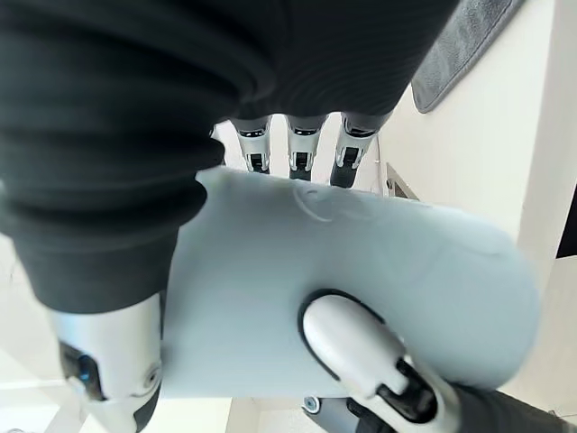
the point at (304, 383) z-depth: 10.0 cm
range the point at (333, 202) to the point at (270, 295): 4.1 cm
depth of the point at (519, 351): 10.4 cm
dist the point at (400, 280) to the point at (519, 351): 5.3 cm
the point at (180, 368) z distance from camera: 9.2 cm
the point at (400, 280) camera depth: 10.0 cm
